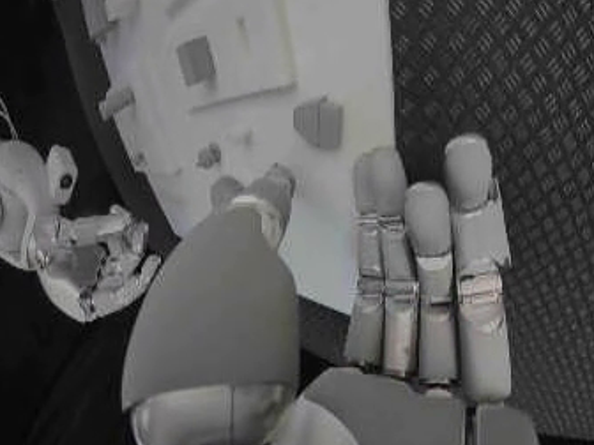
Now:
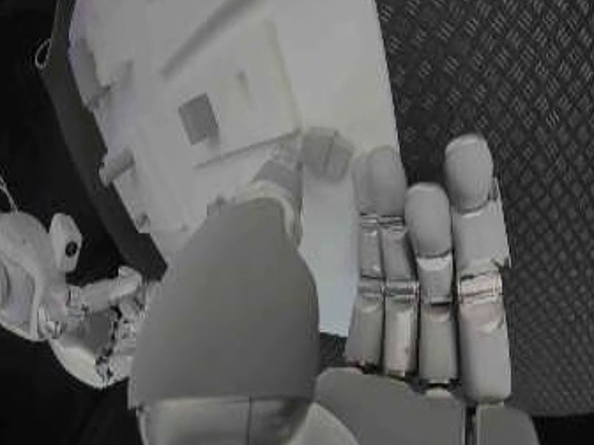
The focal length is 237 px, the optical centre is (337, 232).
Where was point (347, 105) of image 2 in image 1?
[345, 65]
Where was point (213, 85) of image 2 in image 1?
[213, 28]
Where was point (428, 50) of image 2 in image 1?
[435, 22]
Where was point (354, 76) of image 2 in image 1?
[355, 37]
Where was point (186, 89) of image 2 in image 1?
[188, 29]
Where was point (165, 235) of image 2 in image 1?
[160, 176]
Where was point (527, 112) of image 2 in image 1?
[534, 108]
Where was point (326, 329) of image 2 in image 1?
[306, 292]
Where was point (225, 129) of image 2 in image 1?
[222, 75]
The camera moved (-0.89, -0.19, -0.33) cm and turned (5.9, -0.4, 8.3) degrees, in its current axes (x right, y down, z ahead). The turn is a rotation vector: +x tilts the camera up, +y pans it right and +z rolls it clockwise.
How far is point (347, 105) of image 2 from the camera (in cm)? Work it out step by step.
In image 1: (345, 65)
Lens distortion: too large to triangulate
Depth ~ 11.2 cm
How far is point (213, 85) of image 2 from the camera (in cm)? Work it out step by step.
In image 1: (213, 28)
Lens distortion: too large to triangulate
Depth ~ 12.0 cm
